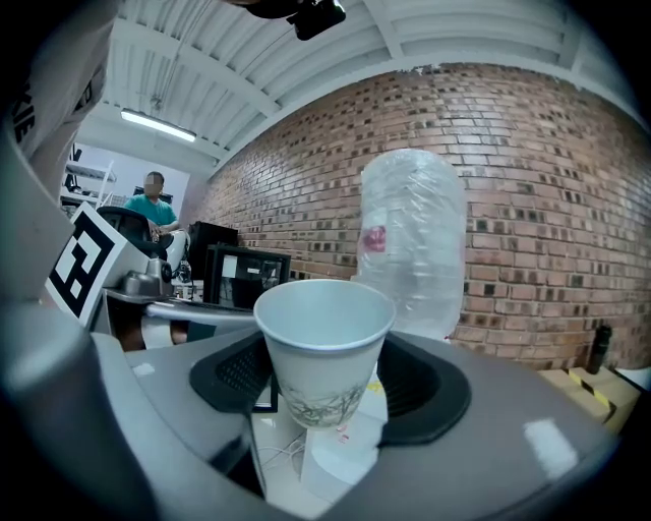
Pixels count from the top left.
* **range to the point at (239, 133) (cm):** 181.8
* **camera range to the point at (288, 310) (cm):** 8.7
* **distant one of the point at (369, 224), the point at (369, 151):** point at (369, 151)
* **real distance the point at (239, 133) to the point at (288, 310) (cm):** 295.3
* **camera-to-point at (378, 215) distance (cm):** 29.6
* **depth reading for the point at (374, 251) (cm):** 29.5
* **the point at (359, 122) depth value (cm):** 73.7
